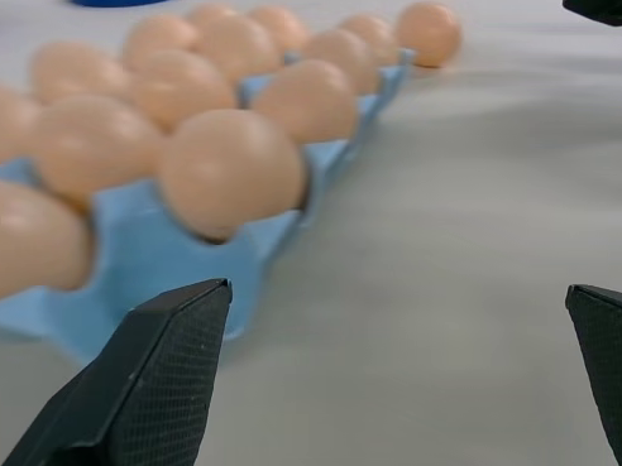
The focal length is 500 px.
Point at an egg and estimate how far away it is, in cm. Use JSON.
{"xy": [429, 28], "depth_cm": 34.4}
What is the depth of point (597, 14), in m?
0.269
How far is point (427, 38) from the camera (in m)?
0.345
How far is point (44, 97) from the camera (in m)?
0.202
